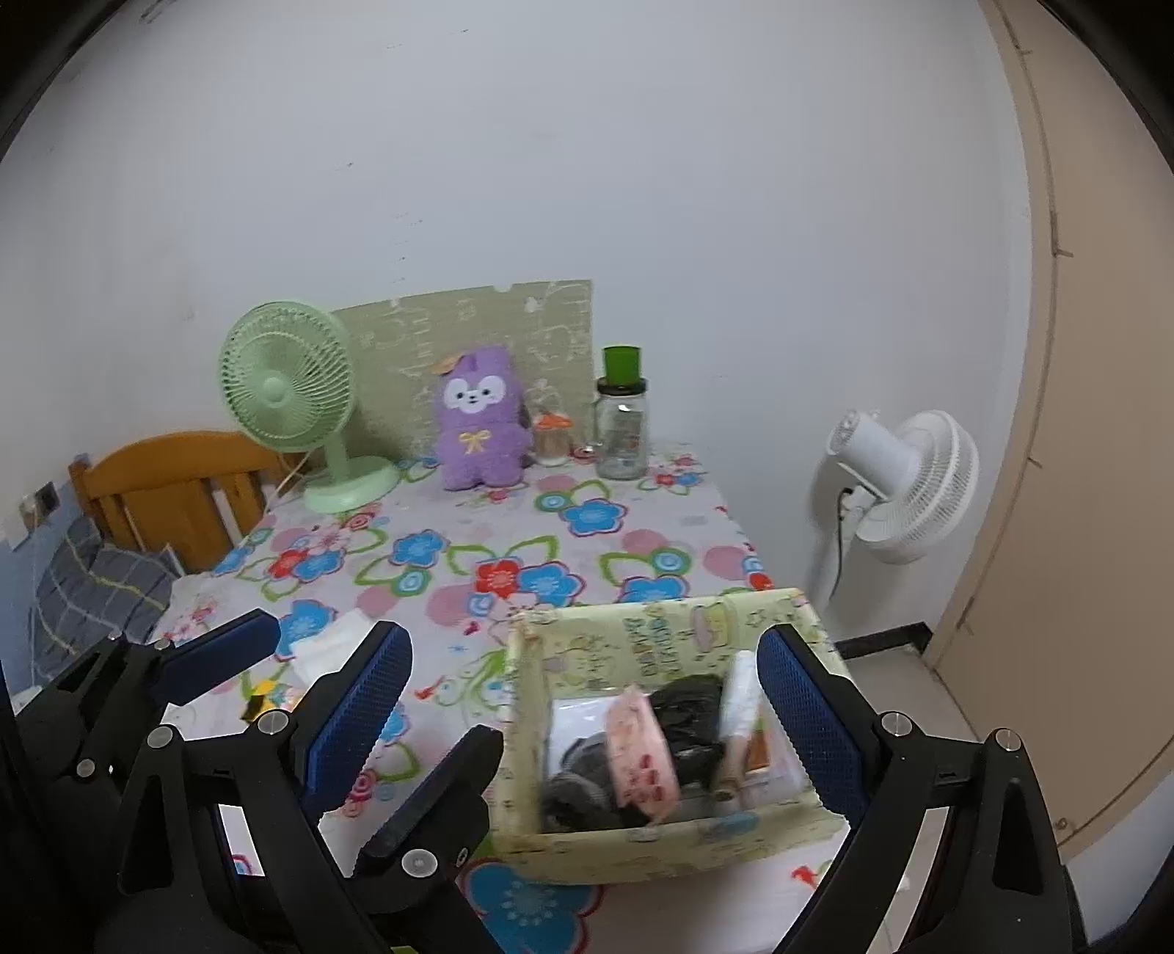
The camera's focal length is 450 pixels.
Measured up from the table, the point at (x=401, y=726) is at 0.0 inches.
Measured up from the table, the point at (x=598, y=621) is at 3.6 inches.
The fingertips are 7.8 inches off the table.
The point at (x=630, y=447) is 2.0 inches above the table.
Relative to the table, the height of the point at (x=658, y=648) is 2.5 inches.
